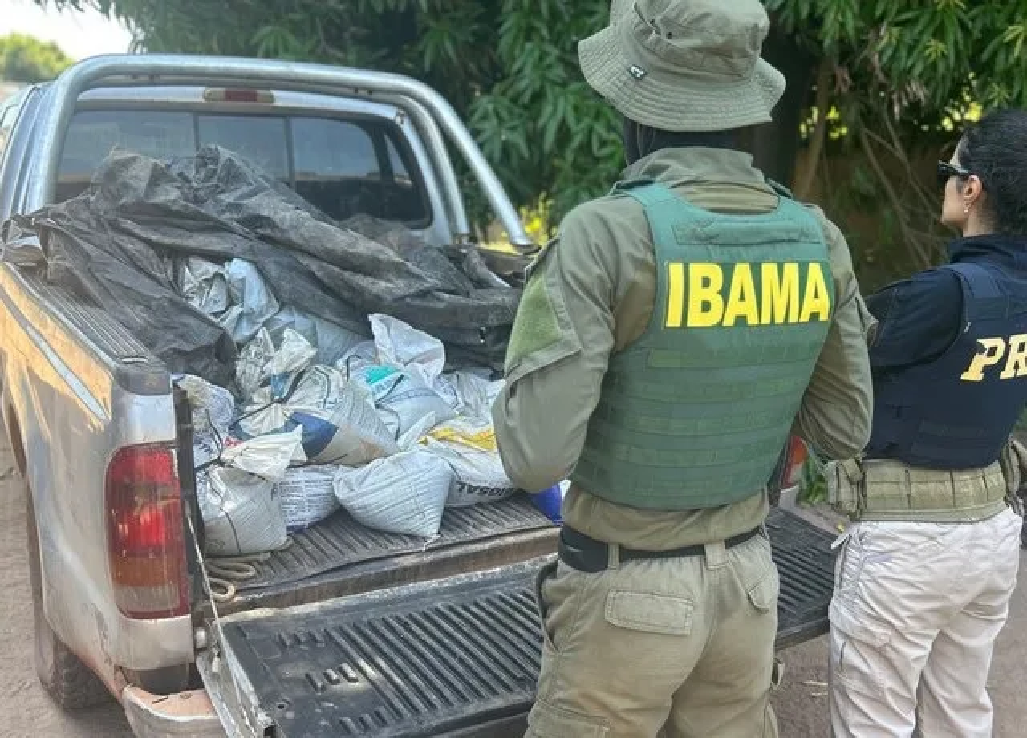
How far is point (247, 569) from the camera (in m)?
2.45
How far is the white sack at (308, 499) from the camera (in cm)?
276.2
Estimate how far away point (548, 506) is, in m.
2.92
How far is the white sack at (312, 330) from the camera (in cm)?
365.9
